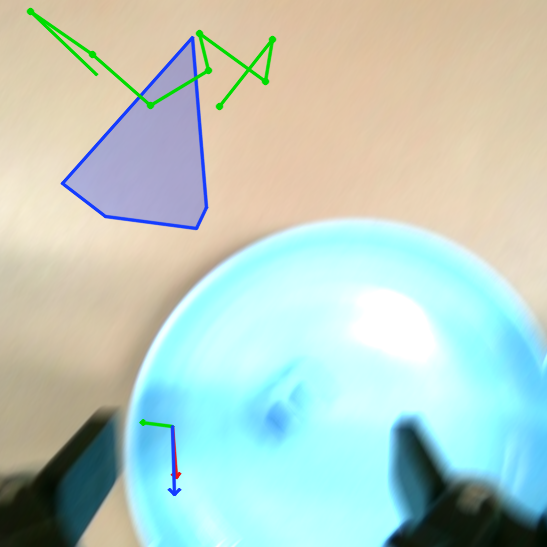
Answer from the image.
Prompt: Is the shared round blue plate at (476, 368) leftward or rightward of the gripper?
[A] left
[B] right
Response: [B] right

